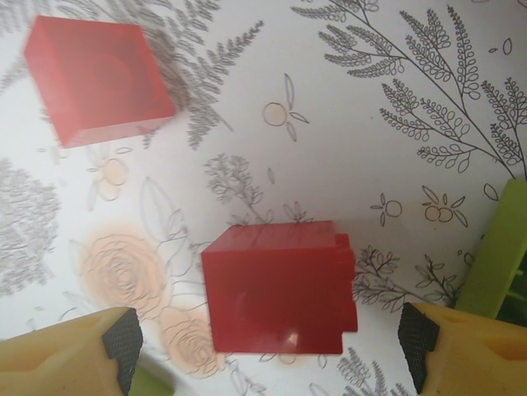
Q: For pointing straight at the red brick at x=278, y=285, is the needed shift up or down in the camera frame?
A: Up
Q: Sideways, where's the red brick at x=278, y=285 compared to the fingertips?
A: Right 0.2 centimeters
